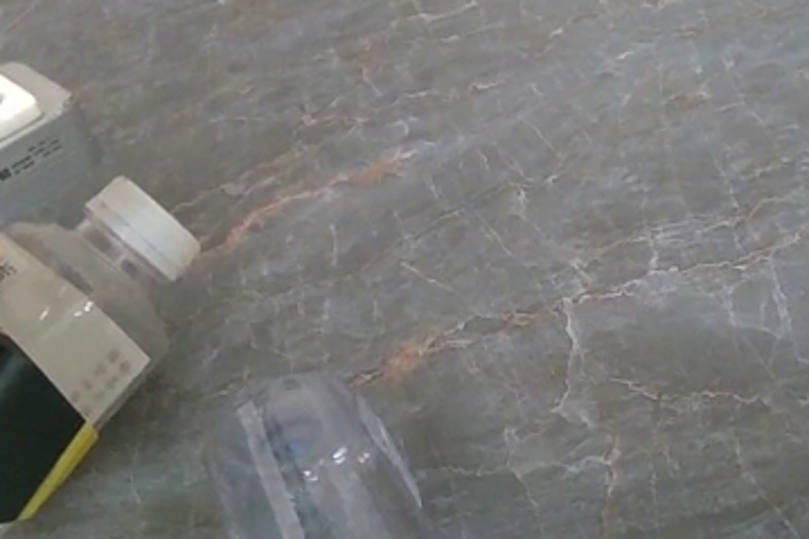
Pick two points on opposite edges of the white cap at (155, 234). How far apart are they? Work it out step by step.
Physical size ≈ 3.8 cm
Opposite edges: (102, 191), (189, 262)
Size in the image = √((189 - 102)² + (262 - 191)²) = 112 px
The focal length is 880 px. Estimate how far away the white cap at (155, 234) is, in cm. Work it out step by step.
Depth = focal length × physical size / size in the image = 880 × 3.8 / 112 = 29.9 cm
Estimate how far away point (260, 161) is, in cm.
40.9
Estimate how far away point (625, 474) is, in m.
0.267
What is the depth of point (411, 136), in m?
0.388
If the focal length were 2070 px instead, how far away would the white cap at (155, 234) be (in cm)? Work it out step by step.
Depth = focal length × physical size / size in the image = 2070 × 3.8 / 112 = 70.2 cm
